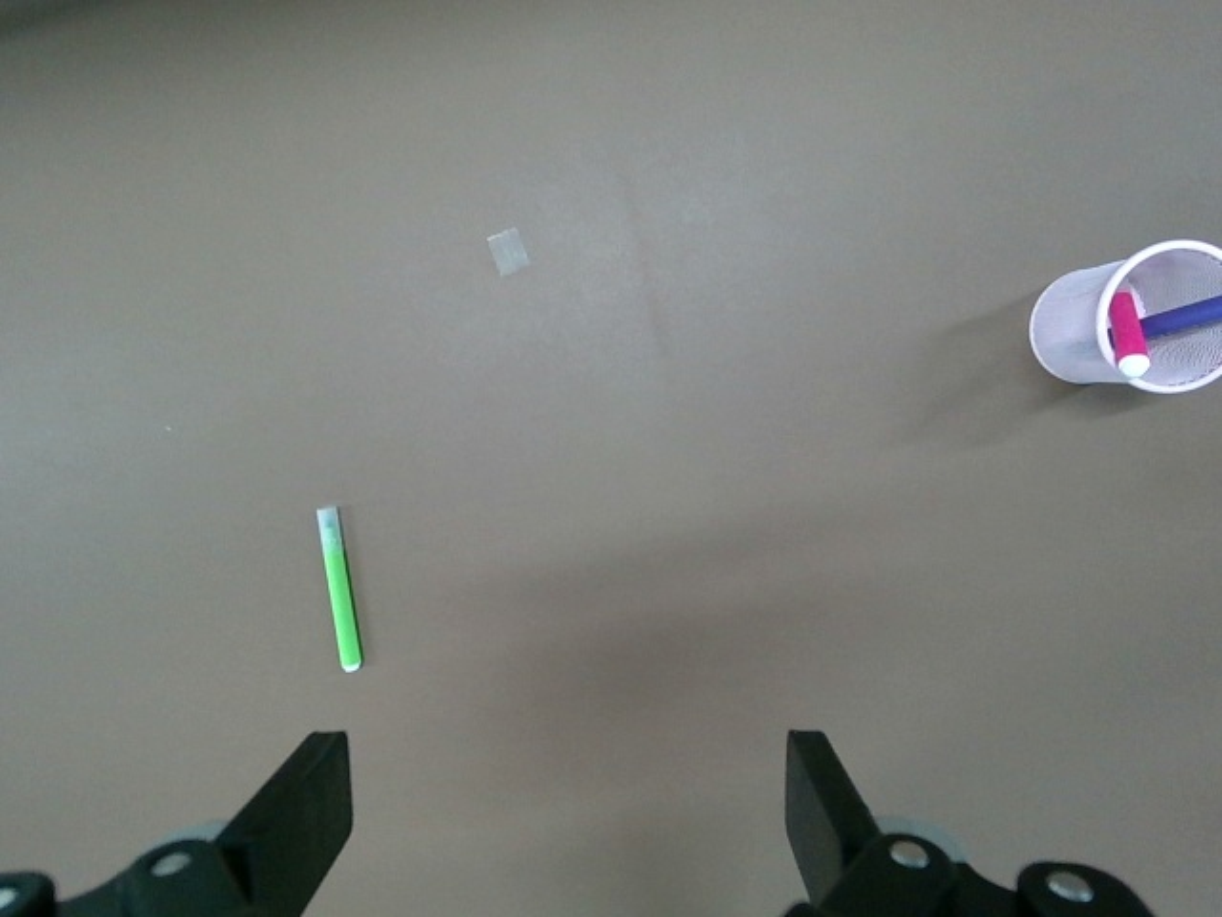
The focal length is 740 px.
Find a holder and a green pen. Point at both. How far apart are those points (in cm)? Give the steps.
Holder: at (1072, 327), depth ≈ 48.1 cm
Green pen: at (342, 589), depth ≈ 58.2 cm
Offset across the image ≈ 54.8 cm
Depth offset = 58.2 - 48.1 = 10.1 cm
Distance = √(offset across the image² + depth offset²) = √(54.8² + 10.1²) = 55.7 cm
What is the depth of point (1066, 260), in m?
0.527
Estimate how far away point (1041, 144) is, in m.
0.519
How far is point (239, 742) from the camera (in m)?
0.610
